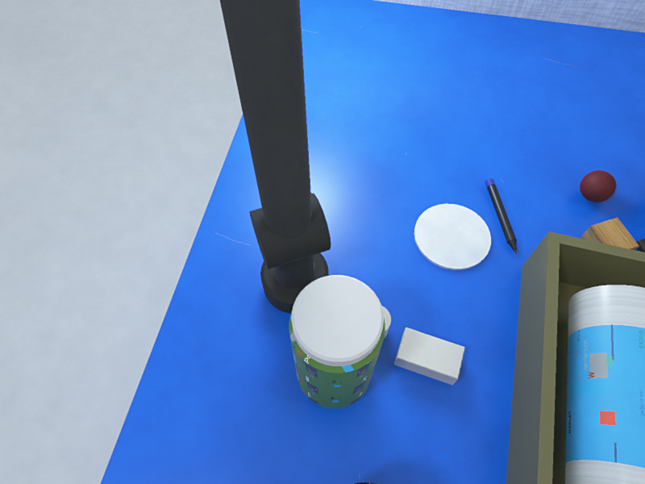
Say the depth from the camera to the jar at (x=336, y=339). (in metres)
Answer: ~0.35 meters.
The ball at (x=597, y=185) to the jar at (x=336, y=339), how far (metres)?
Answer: ~0.40 meters.
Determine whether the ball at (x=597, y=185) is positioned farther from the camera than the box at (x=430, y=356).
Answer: Yes.
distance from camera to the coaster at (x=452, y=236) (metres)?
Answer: ~0.57 meters.
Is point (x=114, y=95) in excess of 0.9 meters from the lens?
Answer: Yes.
